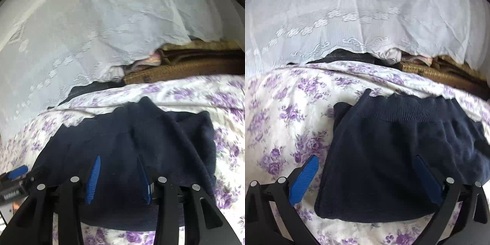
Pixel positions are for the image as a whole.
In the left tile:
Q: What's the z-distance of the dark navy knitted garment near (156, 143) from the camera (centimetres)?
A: 17.5cm
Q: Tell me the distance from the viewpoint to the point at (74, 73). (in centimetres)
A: 47.8cm
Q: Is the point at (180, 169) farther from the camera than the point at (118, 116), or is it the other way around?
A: The point at (118, 116)
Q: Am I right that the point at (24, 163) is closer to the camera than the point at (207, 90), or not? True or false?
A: False
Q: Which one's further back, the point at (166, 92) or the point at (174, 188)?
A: The point at (166, 92)
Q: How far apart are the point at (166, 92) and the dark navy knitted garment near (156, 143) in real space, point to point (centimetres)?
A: 12.3cm
